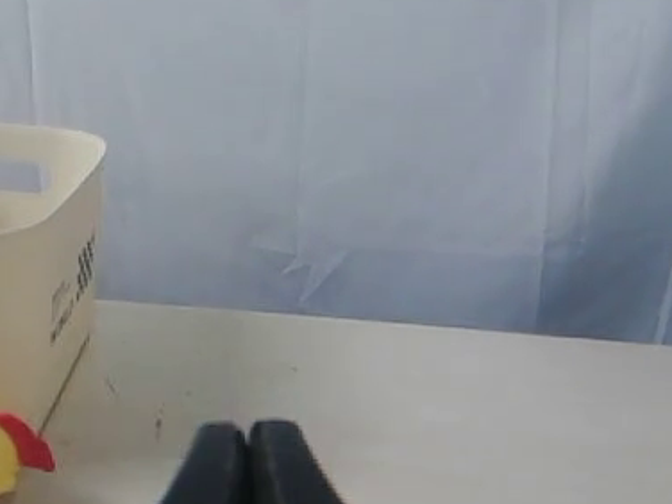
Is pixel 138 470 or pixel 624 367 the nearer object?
pixel 138 470

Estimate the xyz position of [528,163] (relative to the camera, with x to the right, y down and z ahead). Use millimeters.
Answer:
(165, -77, 787)

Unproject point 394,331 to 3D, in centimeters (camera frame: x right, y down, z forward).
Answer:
(4.5, 6.2, 69.2)

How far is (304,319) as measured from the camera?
69.8 cm

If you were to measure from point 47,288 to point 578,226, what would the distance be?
1.634 ft

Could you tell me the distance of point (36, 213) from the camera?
2.109 feet

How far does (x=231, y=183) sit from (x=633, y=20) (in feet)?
1.178

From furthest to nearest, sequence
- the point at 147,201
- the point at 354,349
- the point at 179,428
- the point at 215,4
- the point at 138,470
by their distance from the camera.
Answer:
the point at 147,201 > the point at 215,4 > the point at 354,349 > the point at 179,428 > the point at 138,470

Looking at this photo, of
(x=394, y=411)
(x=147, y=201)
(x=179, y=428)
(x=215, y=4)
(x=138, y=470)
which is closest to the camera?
(x=138, y=470)

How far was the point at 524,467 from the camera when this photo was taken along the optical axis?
1.754 feet

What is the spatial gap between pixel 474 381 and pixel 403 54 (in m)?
0.289

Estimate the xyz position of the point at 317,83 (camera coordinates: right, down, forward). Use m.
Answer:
(-0.016, -0.146, 0.764)

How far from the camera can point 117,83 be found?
0.768 meters

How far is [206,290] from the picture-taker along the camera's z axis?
33.08 inches

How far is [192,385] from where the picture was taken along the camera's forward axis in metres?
0.586

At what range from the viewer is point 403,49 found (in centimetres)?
75.2

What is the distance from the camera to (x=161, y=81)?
30.17 inches

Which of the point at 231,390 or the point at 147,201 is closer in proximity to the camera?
the point at 231,390

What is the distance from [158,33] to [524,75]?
1.026 ft

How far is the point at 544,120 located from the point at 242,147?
0.855 ft

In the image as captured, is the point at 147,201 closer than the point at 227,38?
No

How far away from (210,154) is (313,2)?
0.161 meters

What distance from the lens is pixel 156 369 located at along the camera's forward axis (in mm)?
602
